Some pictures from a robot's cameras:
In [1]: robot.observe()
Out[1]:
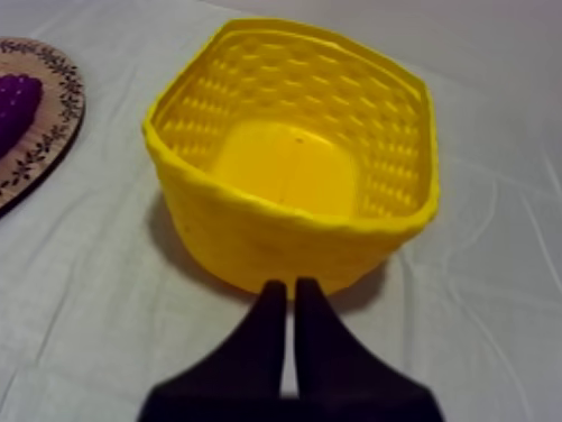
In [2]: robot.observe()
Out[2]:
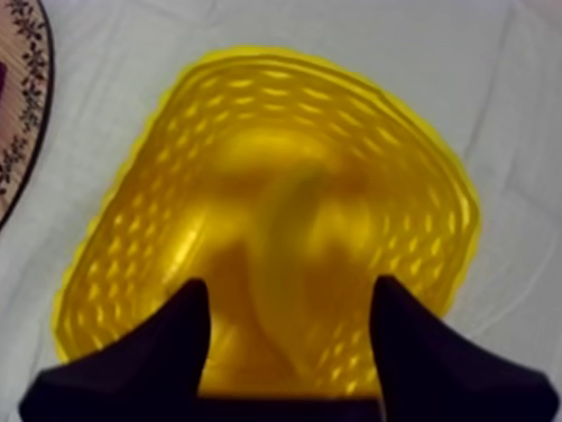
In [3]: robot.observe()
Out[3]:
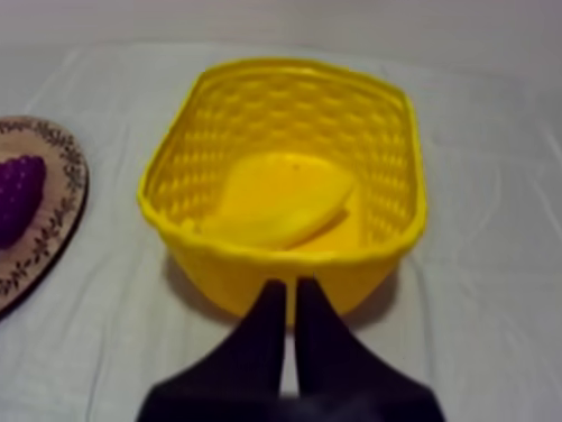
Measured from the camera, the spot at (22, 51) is 59.4 centimeters away.
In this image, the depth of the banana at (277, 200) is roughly 39.3 centimeters.
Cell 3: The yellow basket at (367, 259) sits 22.9 centimeters from the camera.
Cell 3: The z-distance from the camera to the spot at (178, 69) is 54.6 centimeters.
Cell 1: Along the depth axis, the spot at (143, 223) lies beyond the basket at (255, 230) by 8.9 centimeters.
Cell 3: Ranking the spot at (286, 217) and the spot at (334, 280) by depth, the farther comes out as the spot at (286, 217).
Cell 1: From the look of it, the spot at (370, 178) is 37.3 centimeters from the camera.
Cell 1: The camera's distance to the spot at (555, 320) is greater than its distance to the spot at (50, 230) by 5.2 centimeters.
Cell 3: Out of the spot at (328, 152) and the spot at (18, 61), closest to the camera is the spot at (328, 152).
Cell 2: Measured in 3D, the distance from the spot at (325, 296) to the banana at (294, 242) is 4.4 centimeters.
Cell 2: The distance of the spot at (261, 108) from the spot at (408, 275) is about 14.0 centimeters.
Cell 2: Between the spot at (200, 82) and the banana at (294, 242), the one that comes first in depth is the spot at (200, 82).
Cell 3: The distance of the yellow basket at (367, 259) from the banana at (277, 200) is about 17.5 centimeters.
